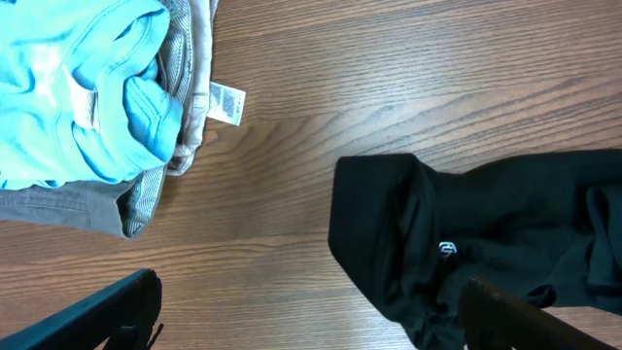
From the gripper's fingertips, is the white tag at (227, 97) farther than 50 centimeters away in a straight line?
[A] No [B] Yes
A
To get to the white tag, must the small white logo move right or left in the picture?
[A] right [B] left
B
In the image, going from the white tag to the small white logo, is the direction up or down?
[A] down [B] up
A
